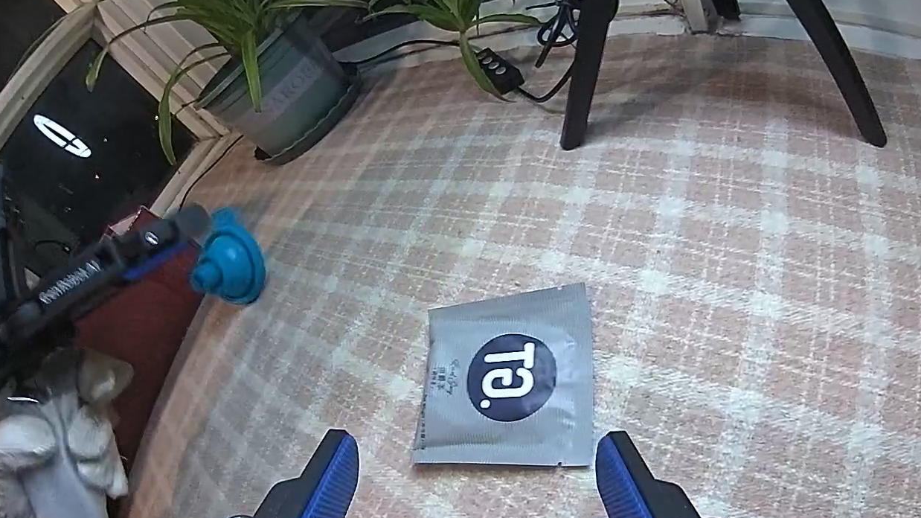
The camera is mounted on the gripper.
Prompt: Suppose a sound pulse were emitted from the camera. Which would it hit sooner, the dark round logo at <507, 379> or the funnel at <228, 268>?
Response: the dark round logo

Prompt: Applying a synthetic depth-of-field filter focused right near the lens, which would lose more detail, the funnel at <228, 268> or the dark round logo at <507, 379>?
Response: the funnel

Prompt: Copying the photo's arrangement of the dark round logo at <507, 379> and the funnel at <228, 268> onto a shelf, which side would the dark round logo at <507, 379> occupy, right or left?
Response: right

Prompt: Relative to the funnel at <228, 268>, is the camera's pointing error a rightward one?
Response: yes

